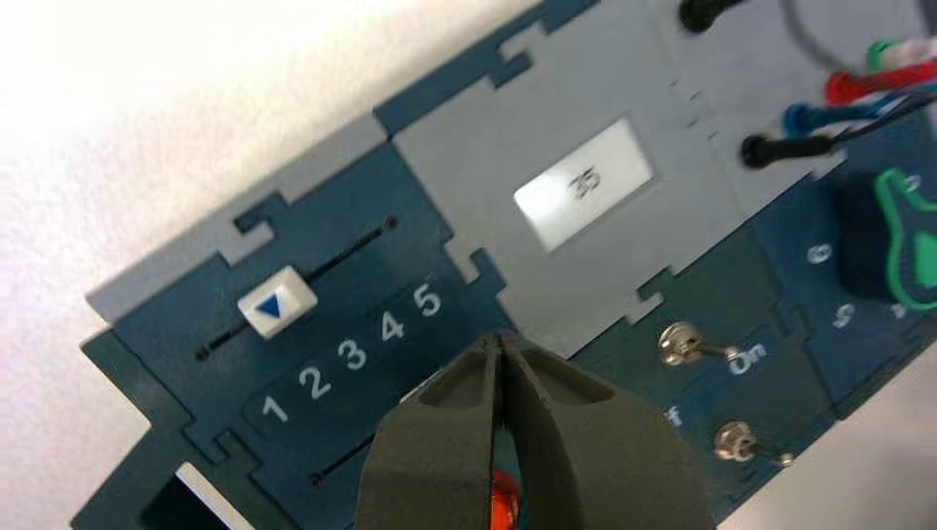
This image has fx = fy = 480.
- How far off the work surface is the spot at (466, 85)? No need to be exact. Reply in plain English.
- Measured up from the work surface, the spot at (466, 85) is at 9 centimeters.
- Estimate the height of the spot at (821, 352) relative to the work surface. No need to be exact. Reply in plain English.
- Relative to the work surface, the height of the spot at (821, 352) is 9 centimeters.
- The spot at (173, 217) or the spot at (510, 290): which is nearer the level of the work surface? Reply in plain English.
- The one that's lower is the spot at (173, 217).
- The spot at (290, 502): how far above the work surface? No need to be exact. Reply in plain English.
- Relative to the work surface, the height of the spot at (290, 502) is 9 centimeters.
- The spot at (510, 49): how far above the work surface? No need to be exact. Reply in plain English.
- The spot at (510, 49) is 9 centimeters above the work surface.
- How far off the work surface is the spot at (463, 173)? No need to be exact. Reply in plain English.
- The spot at (463, 173) is 9 centimeters above the work surface.
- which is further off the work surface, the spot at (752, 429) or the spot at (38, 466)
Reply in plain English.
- The one that's higher is the spot at (752, 429).
